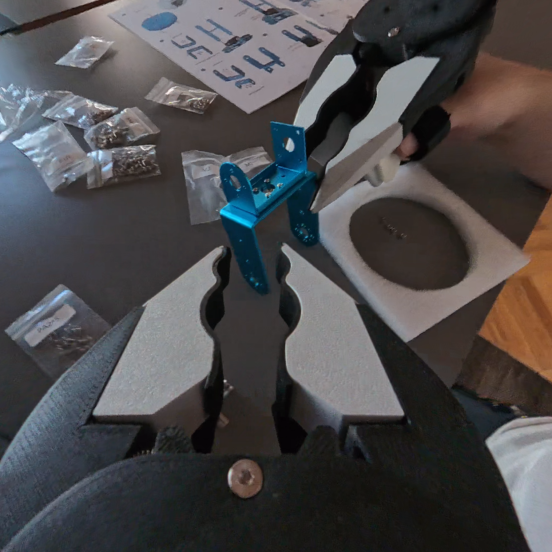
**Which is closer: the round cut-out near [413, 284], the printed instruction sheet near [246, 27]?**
round cut-out

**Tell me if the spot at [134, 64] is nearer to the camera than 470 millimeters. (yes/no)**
Yes.

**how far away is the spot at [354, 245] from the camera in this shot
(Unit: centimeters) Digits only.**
23.0

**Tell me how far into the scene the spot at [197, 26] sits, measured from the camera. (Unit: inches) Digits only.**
14.5

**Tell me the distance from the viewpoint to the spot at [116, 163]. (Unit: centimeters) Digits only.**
24.3

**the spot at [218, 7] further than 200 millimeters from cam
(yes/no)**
Yes.

